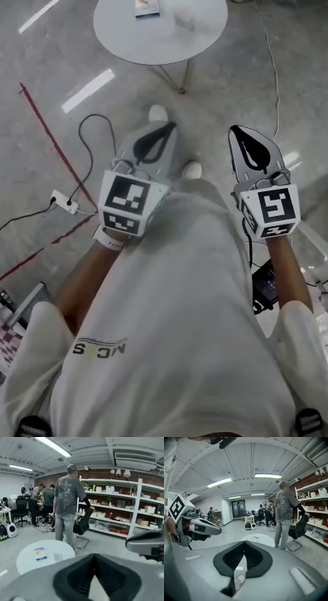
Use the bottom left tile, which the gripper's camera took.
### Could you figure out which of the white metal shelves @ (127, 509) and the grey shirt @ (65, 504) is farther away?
I'd go with the white metal shelves.

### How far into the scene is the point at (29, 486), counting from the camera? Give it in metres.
4.607 m or so.

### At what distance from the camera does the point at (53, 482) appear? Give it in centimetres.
The depth is 405.2 cm.

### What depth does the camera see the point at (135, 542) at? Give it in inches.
About 5.4 in.

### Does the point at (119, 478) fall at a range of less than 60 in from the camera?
no

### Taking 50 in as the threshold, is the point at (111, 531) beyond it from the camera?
yes

